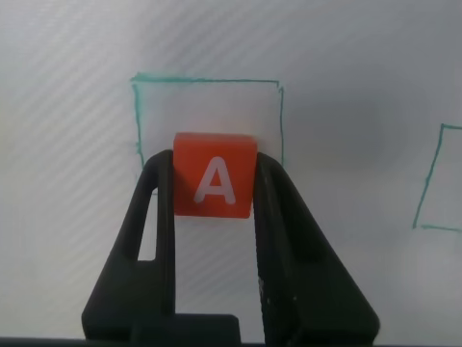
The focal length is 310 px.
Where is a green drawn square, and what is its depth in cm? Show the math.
Location: (209, 85)
Edges: (136, 118), (281, 117)
Size in the image = √((281 - 136)² + (118 - 117)²) = 145 px
True size ≈ 5.7 cm
Depth = focal length × true size / size in the image = 310 × 5.7 / 145 = 12.2 cm
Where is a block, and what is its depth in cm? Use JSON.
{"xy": [215, 175], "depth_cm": 11.6}
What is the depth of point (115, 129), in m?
0.12
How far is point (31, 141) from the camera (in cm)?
12.7
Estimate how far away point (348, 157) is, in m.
0.13
